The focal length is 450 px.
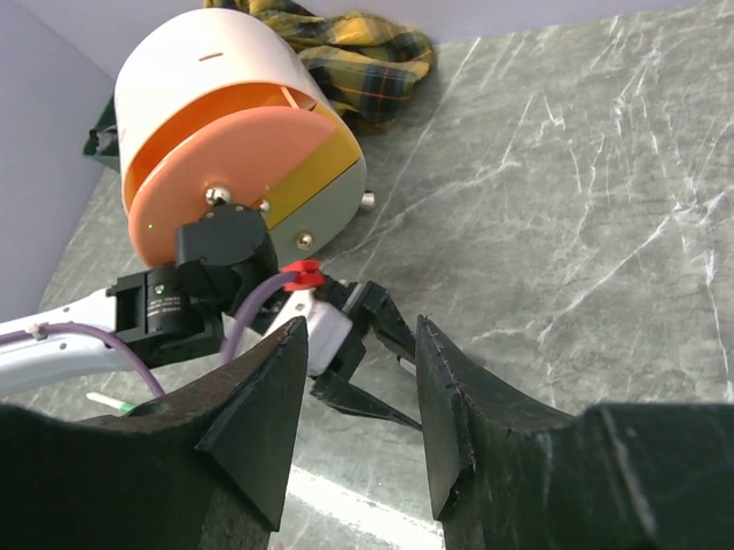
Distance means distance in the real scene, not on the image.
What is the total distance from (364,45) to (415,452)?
530 millimetres

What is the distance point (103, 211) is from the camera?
0.88 metres

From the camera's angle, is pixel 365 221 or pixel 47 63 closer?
pixel 365 221

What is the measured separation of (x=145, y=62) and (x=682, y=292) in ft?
1.77

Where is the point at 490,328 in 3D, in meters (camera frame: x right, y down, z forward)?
(0.113, 0.055, 0.443)

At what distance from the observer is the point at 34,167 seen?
883mm

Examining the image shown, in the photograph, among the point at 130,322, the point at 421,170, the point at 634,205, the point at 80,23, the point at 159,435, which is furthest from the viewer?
the point at 80,23

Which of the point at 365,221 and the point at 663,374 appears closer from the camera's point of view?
the point at 663,374

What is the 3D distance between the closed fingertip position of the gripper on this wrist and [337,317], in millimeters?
141

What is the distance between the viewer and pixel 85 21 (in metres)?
0.83

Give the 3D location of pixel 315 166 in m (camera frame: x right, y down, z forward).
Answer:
(-0.060, -0.106, 0.450)

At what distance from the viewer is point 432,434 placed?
0.334ft

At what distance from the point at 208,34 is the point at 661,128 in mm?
448

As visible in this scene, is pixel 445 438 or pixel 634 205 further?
pixel 634 205

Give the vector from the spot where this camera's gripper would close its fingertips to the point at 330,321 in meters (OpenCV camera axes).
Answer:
(-0.023, 0.012, 0.135)

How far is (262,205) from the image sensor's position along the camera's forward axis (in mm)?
449

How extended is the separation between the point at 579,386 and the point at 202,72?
424mm

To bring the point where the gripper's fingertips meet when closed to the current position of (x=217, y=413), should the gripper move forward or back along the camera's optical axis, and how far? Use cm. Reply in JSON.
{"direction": "back", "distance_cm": 7.5}

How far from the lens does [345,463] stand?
1.510 ft

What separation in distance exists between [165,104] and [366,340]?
301 mm

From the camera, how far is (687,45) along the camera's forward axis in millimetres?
456

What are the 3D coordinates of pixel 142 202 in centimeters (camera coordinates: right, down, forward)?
(-18.6, -5.6, 35.8)

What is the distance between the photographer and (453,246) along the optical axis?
0.49 meters

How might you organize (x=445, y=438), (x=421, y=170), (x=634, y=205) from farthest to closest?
(x=421, y=170), (x=634, y=205), (x=445, y=438)

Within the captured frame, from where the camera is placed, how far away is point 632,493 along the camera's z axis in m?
0.03

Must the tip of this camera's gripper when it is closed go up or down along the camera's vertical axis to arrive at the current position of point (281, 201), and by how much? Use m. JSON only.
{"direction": "up", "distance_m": 0.092}

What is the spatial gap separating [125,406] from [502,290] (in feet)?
1.80
